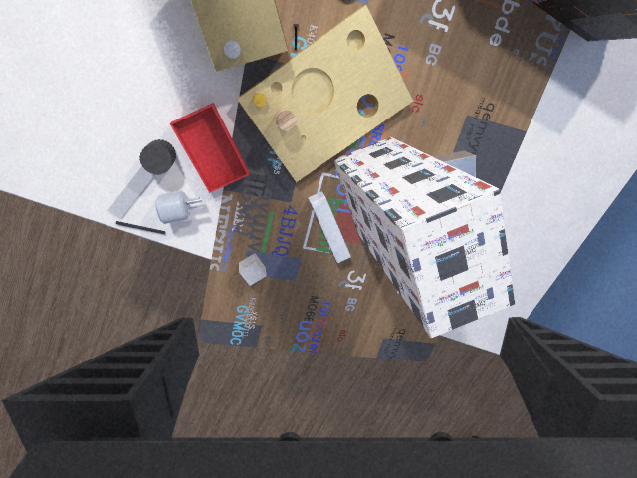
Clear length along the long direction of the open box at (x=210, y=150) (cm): 8.2
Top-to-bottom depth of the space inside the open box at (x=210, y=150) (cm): 1.5
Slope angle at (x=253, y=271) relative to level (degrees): 1
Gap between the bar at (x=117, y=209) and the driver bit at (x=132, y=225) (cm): 0.4
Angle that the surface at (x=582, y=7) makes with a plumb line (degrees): 0
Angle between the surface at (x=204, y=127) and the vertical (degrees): 90
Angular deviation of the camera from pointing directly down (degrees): 26
